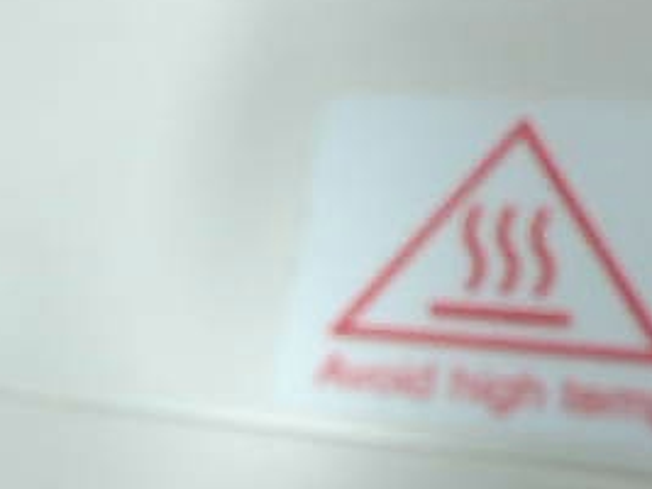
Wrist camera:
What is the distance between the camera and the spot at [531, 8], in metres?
The camera is 0.077 m from the spot at [531, 8].
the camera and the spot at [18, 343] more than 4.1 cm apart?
Yes.
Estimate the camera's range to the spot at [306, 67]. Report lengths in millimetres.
Close to 80 mm.
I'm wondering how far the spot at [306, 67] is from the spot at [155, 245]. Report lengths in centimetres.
Around 1.7 cm.
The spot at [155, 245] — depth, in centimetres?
Roughly 7.9 cm from the viewpoint.
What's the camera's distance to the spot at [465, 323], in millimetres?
Depth: 71 mm.
